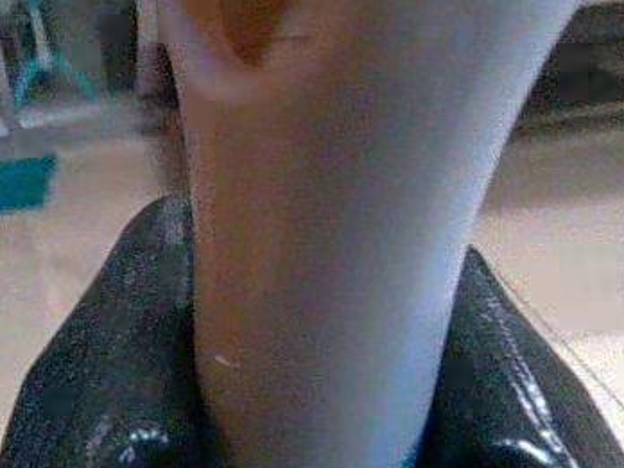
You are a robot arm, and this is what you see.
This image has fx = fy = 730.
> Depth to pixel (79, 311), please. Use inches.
2.7 in
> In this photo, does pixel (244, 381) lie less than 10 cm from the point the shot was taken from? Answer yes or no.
yes
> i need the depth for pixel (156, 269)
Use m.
0.069 m
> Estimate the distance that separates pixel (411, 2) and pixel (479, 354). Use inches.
1.3 in
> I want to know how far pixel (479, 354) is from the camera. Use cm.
6.7 cm
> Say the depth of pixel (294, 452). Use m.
0.061 m
